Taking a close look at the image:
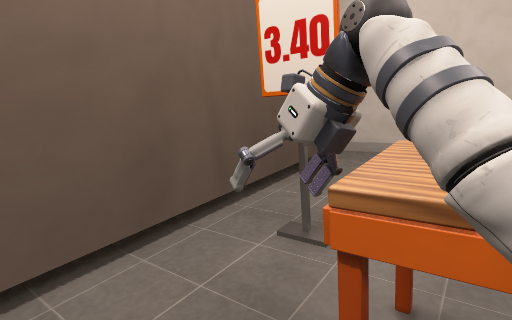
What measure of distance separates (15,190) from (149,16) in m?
1.496

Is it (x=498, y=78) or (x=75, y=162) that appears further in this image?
(x=498, y=78)

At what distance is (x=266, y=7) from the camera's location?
7.008ft

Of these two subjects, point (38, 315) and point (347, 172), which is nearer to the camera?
point (38, 315)

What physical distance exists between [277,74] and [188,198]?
1334 millimetres

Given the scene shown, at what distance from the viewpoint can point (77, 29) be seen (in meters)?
1.908

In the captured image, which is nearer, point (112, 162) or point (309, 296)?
point (309, 296)

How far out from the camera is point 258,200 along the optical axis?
328.5cm

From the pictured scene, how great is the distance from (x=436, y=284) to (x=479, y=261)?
130.5 cm

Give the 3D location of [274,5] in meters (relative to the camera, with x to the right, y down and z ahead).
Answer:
(0.128, -1.068, 2.096)

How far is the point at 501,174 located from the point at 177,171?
8.404ft

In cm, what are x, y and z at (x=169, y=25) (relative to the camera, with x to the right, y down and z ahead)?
(-69.8, -108.5, 244.6)

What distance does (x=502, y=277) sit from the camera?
59.3cm

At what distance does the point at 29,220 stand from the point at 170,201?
0.994 metres

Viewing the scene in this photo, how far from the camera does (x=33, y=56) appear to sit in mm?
1734

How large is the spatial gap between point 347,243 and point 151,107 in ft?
6.554

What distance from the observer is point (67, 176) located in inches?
75.36

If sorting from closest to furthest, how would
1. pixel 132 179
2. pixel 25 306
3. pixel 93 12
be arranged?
pixel 25 306, pixel 93 12, pixel 132 179

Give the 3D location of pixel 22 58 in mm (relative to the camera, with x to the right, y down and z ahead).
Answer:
(-1305, -567, 1694)

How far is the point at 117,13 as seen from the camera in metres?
2.103

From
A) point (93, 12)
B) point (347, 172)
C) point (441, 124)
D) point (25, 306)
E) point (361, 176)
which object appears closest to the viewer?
point (441, 124)

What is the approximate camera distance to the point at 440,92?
0.696 feet

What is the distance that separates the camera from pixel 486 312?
4.777 ft
